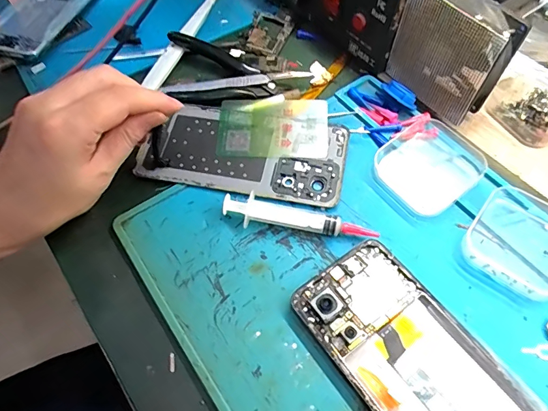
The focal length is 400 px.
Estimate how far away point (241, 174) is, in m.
0.30
